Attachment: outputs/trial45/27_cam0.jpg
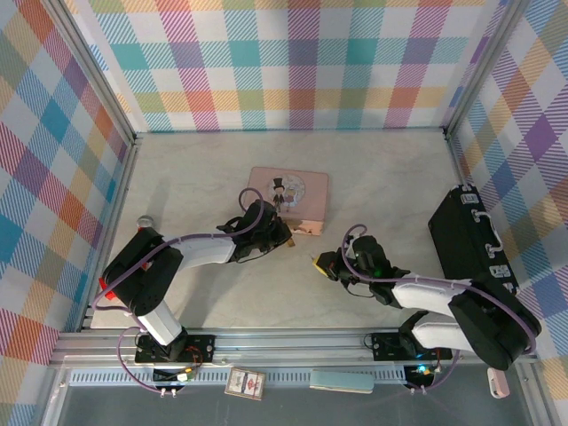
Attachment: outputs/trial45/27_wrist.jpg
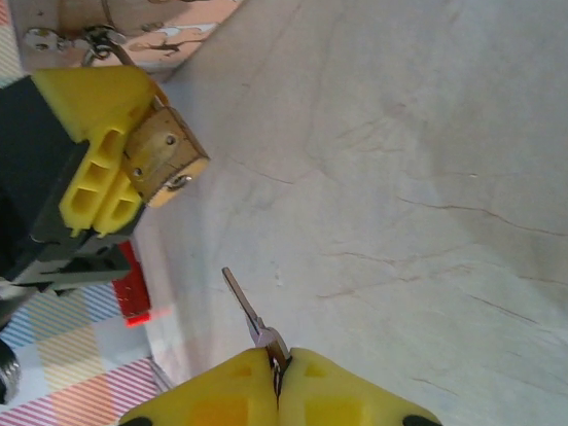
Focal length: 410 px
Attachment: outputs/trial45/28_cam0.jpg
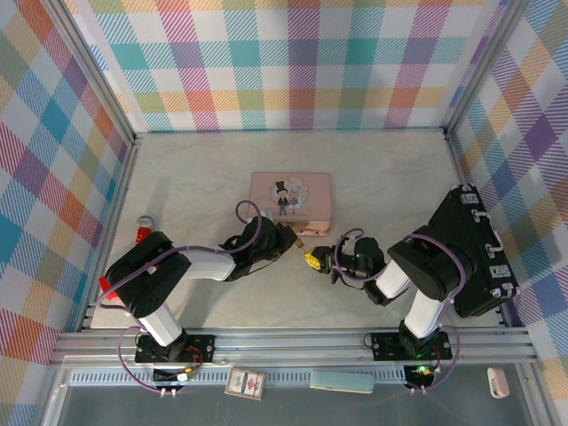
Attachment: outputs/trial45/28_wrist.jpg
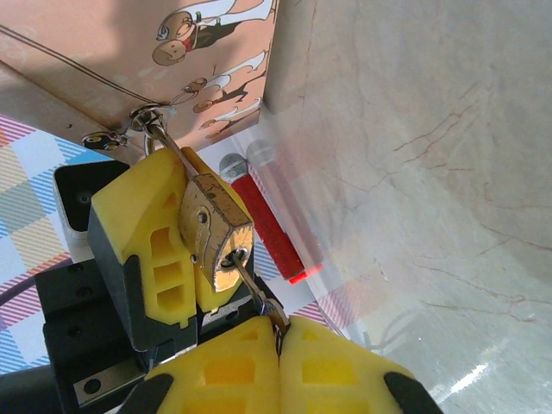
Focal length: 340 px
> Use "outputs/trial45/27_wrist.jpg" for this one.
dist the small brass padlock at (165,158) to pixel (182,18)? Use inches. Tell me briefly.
Best guess: 2.8 in.
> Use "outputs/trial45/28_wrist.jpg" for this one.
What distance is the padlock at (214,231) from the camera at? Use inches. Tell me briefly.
Depth: 4.2 in.
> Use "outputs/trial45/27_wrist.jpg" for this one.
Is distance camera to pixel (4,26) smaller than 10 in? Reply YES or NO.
NO
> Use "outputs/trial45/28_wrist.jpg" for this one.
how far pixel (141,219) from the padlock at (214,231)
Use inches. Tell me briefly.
Just about 0.9 in.
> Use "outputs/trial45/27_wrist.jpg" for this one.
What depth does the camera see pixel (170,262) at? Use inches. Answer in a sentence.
It's about 15.4 in away.
